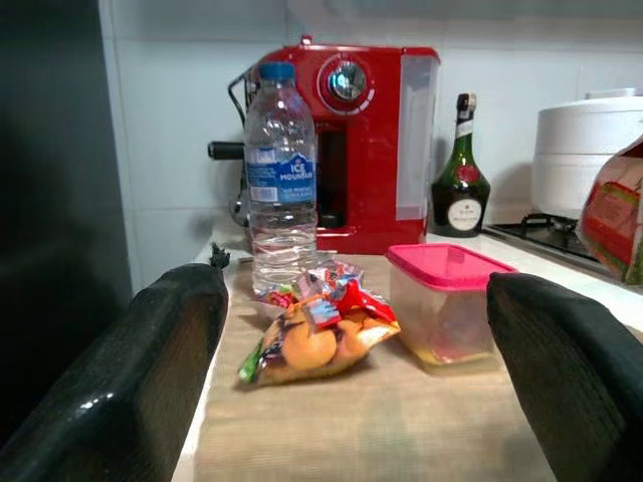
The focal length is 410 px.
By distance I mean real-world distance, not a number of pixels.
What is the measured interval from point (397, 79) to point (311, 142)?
23.2 cm

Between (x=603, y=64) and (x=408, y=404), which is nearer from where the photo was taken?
(x=408, y=404)

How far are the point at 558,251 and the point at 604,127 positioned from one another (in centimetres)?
18.5

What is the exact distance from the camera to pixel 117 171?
642 mm

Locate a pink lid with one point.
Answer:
(448, 265)

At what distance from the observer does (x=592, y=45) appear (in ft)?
2.617

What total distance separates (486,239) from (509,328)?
0.641m

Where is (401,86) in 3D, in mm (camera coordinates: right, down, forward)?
(99, -202, 523)

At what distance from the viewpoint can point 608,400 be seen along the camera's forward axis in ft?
0.196

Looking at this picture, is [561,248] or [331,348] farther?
[561,248]

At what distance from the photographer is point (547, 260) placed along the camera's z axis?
0.549 m

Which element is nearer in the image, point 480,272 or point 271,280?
point 480,272

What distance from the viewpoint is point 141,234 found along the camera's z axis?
722 mm

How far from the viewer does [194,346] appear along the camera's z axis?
7.9cm

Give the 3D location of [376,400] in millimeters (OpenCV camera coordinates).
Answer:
(31, 94, 242)

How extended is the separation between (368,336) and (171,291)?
181mm

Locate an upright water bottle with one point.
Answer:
[282, 185]

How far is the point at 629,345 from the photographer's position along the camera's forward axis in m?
0.062

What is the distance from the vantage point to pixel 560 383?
71 millimetres
